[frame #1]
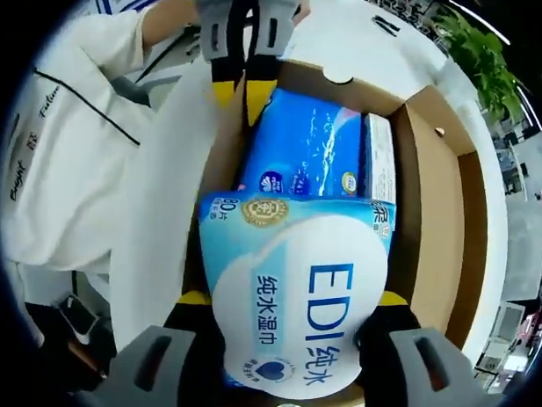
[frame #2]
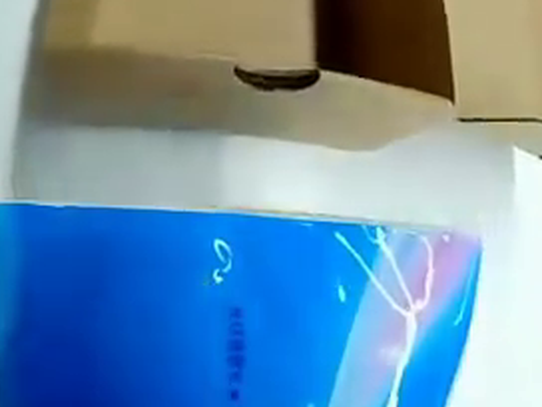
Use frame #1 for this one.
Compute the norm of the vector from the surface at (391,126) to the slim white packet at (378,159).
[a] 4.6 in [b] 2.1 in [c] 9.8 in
[b] 2.1 in
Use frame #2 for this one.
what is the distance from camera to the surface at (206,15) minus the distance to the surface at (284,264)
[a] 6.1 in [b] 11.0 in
[a] 6.1 in
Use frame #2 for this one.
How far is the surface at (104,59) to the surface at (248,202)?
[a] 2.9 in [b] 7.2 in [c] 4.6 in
[c] 4.6 in
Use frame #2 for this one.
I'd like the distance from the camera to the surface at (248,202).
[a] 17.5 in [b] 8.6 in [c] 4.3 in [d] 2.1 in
[b] 8.6 in
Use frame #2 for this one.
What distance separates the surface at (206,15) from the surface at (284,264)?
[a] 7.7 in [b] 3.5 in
[a] 7.7 in
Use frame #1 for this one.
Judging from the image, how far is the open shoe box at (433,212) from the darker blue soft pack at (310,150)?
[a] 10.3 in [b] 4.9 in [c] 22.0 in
[b] 4.9 in
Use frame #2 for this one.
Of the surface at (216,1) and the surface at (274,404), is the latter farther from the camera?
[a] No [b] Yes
[a] No
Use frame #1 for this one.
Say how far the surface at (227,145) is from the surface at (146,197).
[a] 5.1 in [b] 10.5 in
[a] 5.1 in
